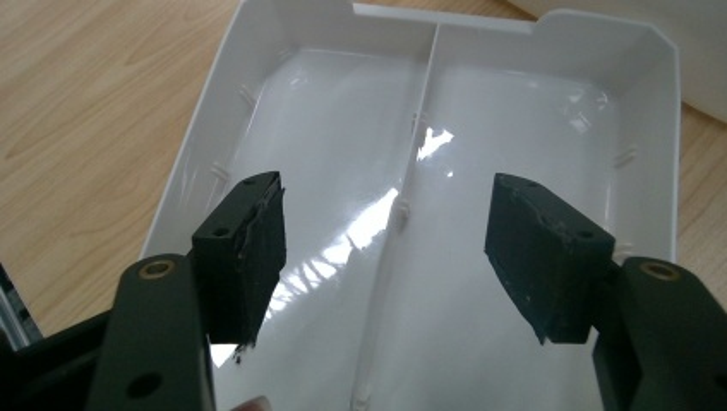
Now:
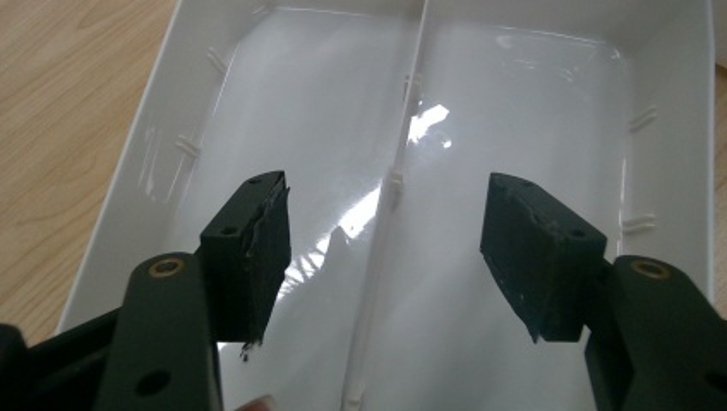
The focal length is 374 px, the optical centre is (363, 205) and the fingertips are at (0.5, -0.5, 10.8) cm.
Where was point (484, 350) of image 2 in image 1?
[490, 355]
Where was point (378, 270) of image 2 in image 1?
[384, 281]
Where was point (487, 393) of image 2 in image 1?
[492, 395]
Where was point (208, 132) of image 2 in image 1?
[238, 160]
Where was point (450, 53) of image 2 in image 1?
[454, 91]
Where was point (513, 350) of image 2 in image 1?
[518, 356]
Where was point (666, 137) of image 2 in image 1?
[643, 175]
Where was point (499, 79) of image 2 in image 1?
[499, 115]
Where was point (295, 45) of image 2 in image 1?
[317, 82]
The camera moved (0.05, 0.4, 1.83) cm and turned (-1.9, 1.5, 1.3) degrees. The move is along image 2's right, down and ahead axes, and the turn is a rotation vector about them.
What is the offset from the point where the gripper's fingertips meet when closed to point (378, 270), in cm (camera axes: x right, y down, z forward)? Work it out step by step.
Match in image 1: (384, 281)
Lens distortion: small
Corrected for the turn = (384, 281) rotated by (1.9, -1.5, -1.3) degrees = (376, 268)
Parallax in x = 376 - 378 = -2 px, too small to triangulate
Depth by eye ~ 13.6 cm
Right of the camera = (x - centre x) * depth / focal length = (378 - 363) * 13.6 / 374 = 0.5 cm
Down from the camera = (y - centre y) * depth / focal length = (270 - 205) * 13.6 / 374 = 2.4 cm
From the fingertips = (right, down, depth) - fingertips = (0.5, 2.4, 13.6) - (0.5, -0.5, 10.8) = (0.0, 2.9, 2.8) cm
Between the fingers? no
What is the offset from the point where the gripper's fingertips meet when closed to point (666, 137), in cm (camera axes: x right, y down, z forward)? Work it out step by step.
Match in image 1: (643, 175)
Lens distortion: small
Corrected for the turn = (643, 175) rotated by (1.9, -1.5, -1.3) degrees = (628, 157)
Parallax in x = 628 - 666 = -38 px
Pixels from centre = 628 - 363 = 265 px
Depth = (focal length * move right - pixels from centre * move ahead) / parallax = (374 * 0.05 - 265 * 1.83) / (-38) = (18.7 - 484.95) / (-38) = -466.25 / (-38) = 12.3 cm
Right of the camera = (x - centre x) * depth / focal length = (666 - 363) * 12.3 / 374 = 10.0 cm
Down from the camera = (y - centre y) * depth / focal length = (137 - 205) * 12.3 / 374 = -2.2 cm
From the fingertips = (right, down, depth) - fingertips = (10.0, -2.2, 12.3) - (0.5, -0.5, 10.8) = (9.5, -1.7, 1.5) cm
Between the fingers? no
